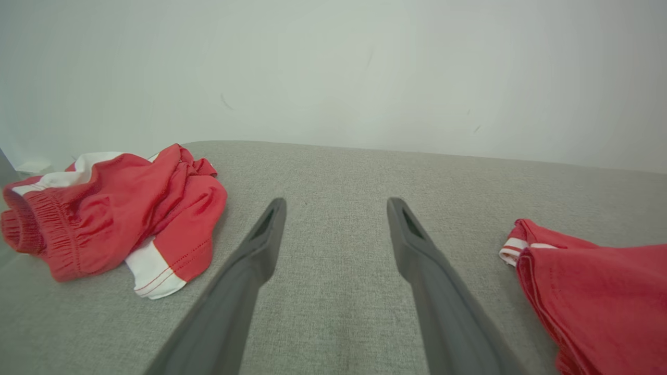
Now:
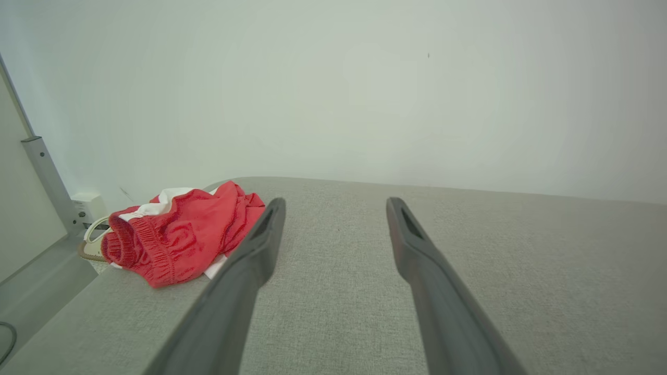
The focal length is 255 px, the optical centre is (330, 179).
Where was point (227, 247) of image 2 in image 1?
[157, 228]
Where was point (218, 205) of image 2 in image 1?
[149, 174]
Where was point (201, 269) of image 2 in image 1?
[117, 256]
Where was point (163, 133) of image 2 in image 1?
[109, 89]
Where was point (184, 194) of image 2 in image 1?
[110, 159]
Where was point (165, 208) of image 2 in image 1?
[81, 177]
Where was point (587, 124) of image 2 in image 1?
[593, 84]
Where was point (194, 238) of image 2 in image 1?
[111, 217]
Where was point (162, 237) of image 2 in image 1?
[73, 216]
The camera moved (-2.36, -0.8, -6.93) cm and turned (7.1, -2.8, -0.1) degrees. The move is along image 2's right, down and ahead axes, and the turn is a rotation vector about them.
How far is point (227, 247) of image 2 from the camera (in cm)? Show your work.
Same point in image 1: (157, 228)
Lens distortion: small
Without the rotation = (157, 228) rotated by (-7.1, 2.8, 0.1) degrees = (169, 259)
Parallax in x = 169 - 227 = -58 px
Pixels from centre = 169 - 330 = -161 px
Depth = (focal length * move right - pixels from centre * move ahead) / parallax = (255 * (-2.36) - (-161) * (-6.93)) / (-58) = (-601.8 - 1115.73) / (-58) = -1717.53 / (-58) = 29.6 cm
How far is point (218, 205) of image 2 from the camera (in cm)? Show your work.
Same point in image 1: (149, 174)
Lens distortion: small
Without the rotation = (149, 174) rotated by (-7.1, 2.8, 0.1) degrees = (166, 205)
Parallax in x = 166 - 218 = -52 px
Pixels from centre = 166 - 330 = -164 px
Depth = (focal length * move right - pixels from centre * move ahead) / parallax = (255 * (-2.36) - (-164) * (-6.93)) / (-52) = (-601.8 - 1136.52) / (-52) = -1738.32 / (-52) = 33.4 cm
